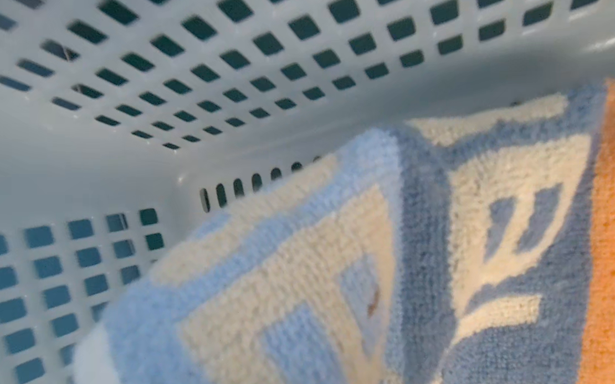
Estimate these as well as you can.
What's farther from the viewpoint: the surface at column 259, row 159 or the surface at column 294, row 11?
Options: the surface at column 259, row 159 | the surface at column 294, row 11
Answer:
the surface at column 259, row 159
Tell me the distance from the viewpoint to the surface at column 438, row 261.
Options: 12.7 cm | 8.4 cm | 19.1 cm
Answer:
8.4 cm
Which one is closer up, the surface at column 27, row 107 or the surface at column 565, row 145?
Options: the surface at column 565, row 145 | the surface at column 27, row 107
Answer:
the surface at column 565, row 145
